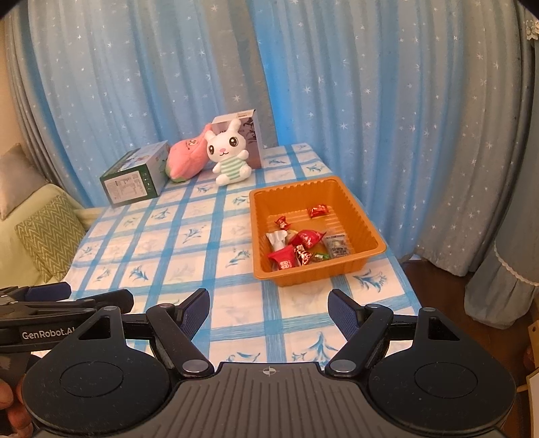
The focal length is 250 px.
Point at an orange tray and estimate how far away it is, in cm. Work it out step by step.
Location: (367, 222)
Endpoints: (251, 241), (369, 220)
Size in pixels = √((369 − 251)² + (241 − 220)²) = 120 px
Real size ≈ 21.7 cm
Depth = focal length × real size ÷ size in pixels = 250 × 21.7 ÷ 120 = 45.2 cm
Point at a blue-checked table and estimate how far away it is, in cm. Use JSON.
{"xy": [175, 249], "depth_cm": 56.1}
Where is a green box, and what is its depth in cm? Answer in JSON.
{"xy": [135, 179], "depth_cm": 74.1}
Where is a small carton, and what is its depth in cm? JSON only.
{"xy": [251, 135], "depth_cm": 75.1}
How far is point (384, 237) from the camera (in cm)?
120.4
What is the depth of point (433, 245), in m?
1.210
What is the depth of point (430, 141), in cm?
84.4
